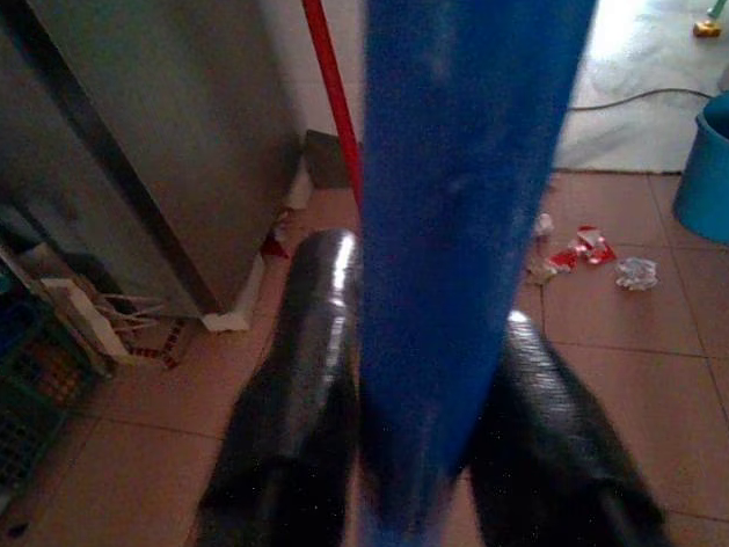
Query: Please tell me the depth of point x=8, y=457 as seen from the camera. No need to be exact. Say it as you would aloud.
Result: Thirty inches.
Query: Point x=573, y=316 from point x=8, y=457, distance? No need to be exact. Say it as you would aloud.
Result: Forty-one inches.
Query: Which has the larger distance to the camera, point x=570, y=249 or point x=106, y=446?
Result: Point x=570, y=249.
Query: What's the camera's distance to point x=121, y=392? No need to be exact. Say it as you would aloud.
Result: Thirty-eight inches.
